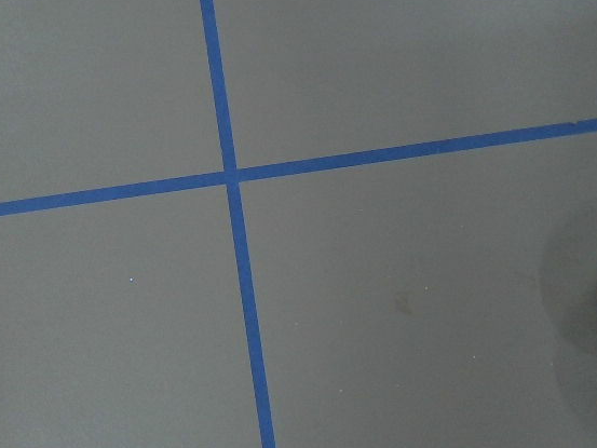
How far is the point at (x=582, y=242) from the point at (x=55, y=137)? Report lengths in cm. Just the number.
41.6

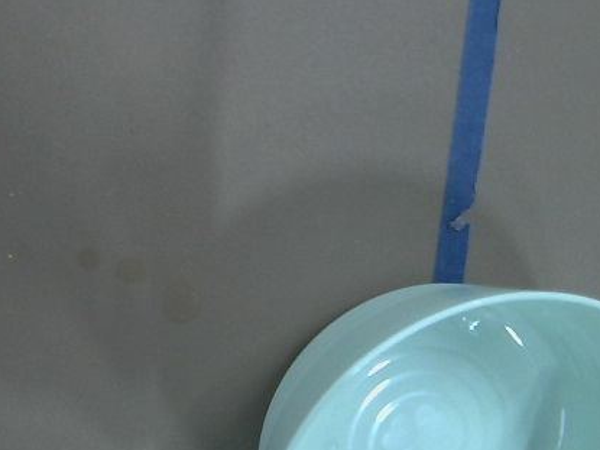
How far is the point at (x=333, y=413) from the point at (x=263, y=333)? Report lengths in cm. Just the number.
3.0

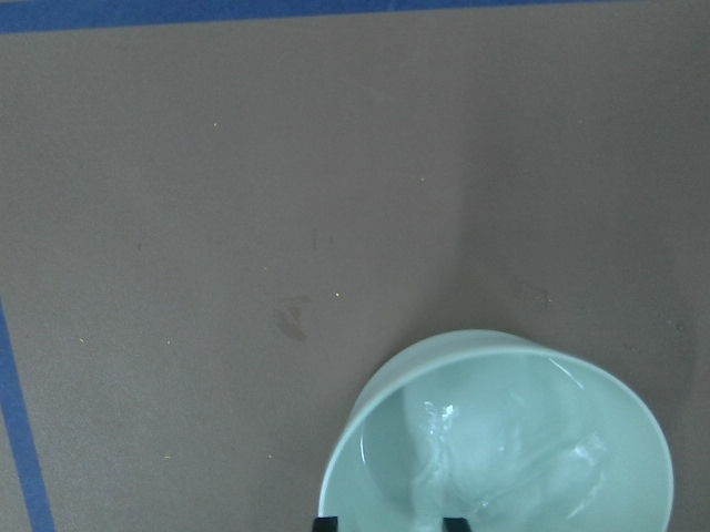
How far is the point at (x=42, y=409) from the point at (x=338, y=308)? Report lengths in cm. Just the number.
13.2

